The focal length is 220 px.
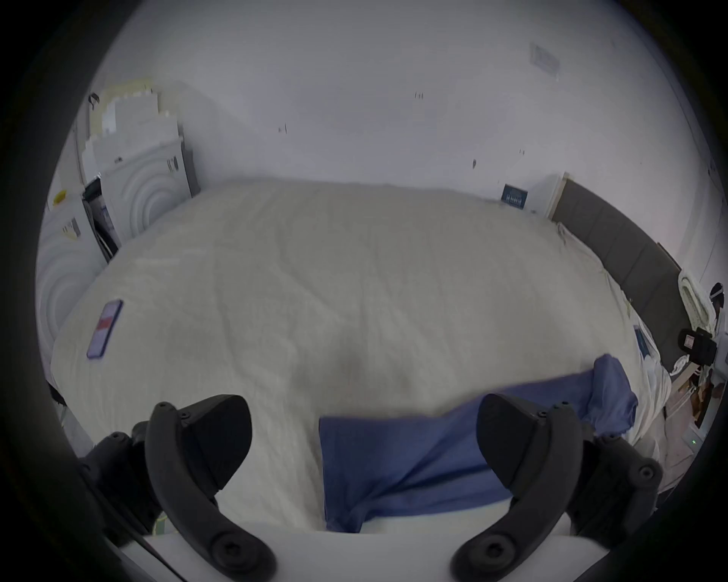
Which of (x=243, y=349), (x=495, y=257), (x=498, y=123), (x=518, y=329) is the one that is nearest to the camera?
(x=243, y=349)

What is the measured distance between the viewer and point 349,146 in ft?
2.911

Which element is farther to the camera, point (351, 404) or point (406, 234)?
point (406, 234)

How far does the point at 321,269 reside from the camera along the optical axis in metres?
0.422

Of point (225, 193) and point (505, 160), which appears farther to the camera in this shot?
point (505, 160)

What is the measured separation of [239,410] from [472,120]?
124.8cm

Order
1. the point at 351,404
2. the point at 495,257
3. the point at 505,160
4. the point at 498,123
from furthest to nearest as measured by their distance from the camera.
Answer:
the point at 505,160 → the point at 498,123 → the point at 495,257 → the point at 351,404

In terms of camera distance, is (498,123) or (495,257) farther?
(498,123)

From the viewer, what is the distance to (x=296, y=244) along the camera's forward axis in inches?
18.99

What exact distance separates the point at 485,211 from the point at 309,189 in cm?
74.6

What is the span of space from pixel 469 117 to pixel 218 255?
3.867 feet

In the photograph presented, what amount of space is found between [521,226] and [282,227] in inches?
36.05

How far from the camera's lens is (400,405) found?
24.8 cm

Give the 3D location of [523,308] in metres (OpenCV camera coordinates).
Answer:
(0.347, 0.036, 0.389)

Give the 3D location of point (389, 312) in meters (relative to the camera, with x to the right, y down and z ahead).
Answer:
(0.042, 0.035, 0.357)

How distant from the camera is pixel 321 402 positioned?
0.244m

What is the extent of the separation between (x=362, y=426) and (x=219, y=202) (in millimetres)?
908

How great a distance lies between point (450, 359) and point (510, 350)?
0.128 m

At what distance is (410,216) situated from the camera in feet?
2.141

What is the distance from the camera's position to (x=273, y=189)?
80.0cm

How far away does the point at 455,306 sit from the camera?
0.379 meters

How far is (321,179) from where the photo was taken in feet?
3.302

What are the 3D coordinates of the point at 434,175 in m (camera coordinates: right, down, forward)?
(0.355, -0.593, 0.960)
